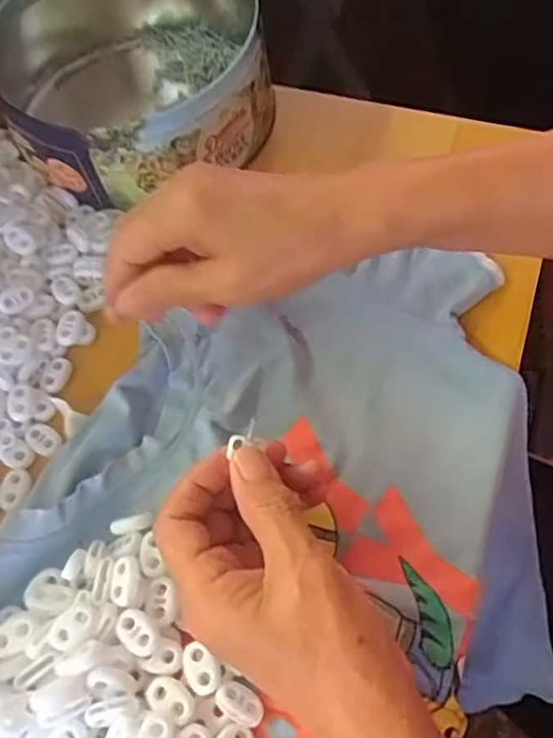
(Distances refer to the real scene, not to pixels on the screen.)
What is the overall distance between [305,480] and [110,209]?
0.245 m

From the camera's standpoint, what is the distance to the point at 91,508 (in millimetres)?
337

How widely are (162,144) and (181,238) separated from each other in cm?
12.3

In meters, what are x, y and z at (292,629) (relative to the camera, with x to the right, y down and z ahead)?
(0.006, 0.098, 0.248)

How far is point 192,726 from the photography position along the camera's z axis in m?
0.285

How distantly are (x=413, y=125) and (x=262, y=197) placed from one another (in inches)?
9.18

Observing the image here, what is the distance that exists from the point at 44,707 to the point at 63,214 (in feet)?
0.973

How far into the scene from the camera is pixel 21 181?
0.433 m

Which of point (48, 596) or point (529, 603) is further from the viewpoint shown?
point (529, 603)

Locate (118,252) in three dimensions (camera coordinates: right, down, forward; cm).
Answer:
(-7.7, -5.7, 32.1)

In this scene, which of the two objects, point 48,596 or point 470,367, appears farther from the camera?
point 470,367

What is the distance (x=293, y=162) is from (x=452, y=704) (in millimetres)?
401

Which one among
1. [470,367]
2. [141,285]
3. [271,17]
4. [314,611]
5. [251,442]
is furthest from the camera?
[271,17]

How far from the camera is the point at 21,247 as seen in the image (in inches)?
16.05

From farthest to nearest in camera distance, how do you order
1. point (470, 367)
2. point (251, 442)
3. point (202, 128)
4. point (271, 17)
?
1. point (271, 17)
2. point (202, 128)
3. point (470, 367)
4. point (251, 442)

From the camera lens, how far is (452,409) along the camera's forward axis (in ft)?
1.179

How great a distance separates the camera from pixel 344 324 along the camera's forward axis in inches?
15.21

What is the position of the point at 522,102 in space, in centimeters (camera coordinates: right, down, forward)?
(35.6, -38.6, 95.1)

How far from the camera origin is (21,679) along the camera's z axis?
29.3 cm

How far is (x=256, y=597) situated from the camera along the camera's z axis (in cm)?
25.5

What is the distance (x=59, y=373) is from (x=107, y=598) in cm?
13.9

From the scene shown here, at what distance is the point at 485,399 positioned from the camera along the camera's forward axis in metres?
0.356

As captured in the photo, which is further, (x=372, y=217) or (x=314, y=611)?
(x=372, y=217)
